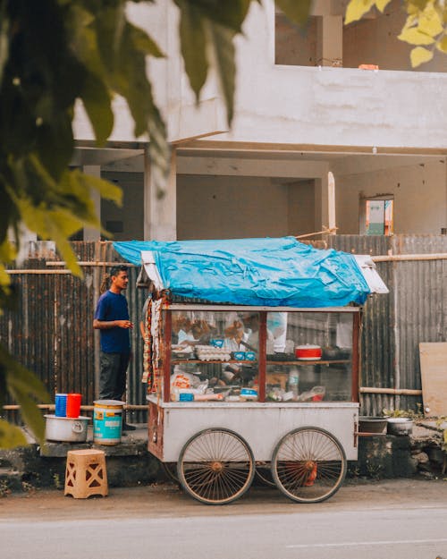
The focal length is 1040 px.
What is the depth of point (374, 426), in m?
12.094
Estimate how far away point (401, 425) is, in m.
12.375
